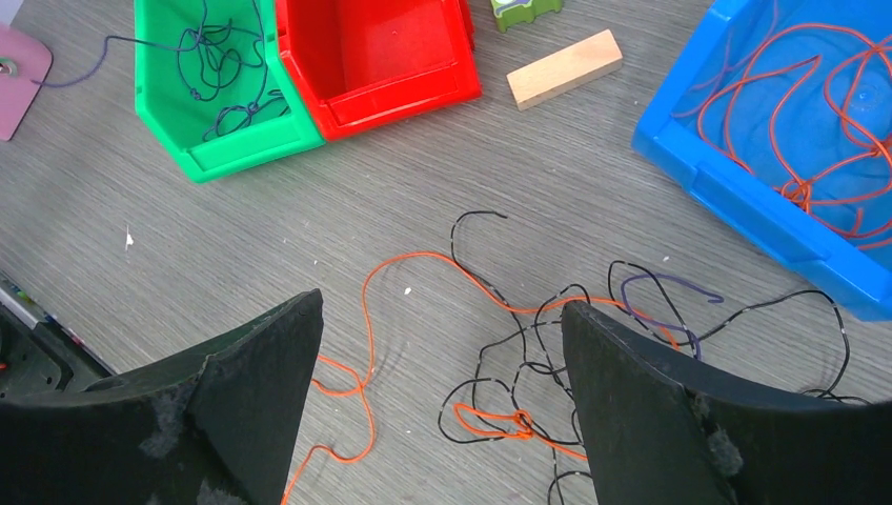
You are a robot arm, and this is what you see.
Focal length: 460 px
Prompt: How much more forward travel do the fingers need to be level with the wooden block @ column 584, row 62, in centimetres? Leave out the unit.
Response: 21.4

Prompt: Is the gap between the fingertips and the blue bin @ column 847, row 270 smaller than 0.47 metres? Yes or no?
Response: yes

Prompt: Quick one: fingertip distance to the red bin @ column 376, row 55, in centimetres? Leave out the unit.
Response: 29.0

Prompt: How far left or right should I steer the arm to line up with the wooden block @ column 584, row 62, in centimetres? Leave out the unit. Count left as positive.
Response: -9.4

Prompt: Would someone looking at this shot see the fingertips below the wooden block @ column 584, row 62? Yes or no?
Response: yes

